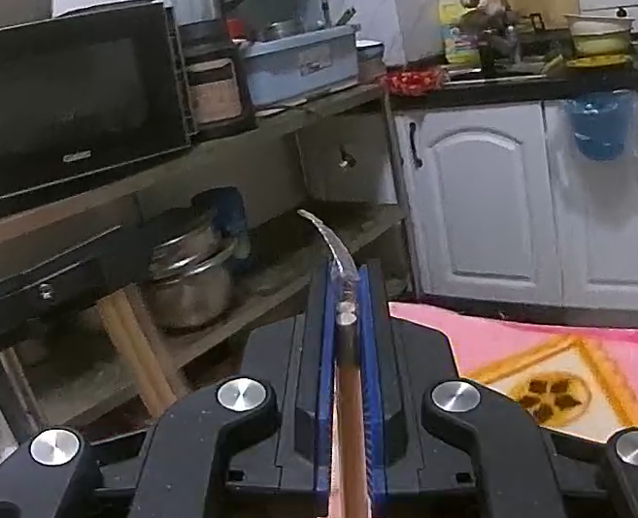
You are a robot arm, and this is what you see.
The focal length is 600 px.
Looking at this photo, what's the depth of the surface at (302, 167)? Use inches. Number only.
Answer:
73.1
Say how far the surface at (499, 469) is from the surface at (302, 167). Use inches. Number only.
Answer:
71.5
Which lies at a shorter distance from the camera: the surface at (599, 22) or the surface at (499, 469)?
Answer:
surface at (499, 469)
Report the depth value at the surface at (257, 148). Use inches. Number only.
Answer:
67.8
Could you estimate how far the surface at (154, 437) is from the camera? Use inches. Number only.
Answer:
3.1
camera to the surface at (135, 413) distance pls
Use inches. Number only.
Answer:
43.3
distance from camera to the surface at (183, 290)? Use inches. Number only.
Answer:
44.9
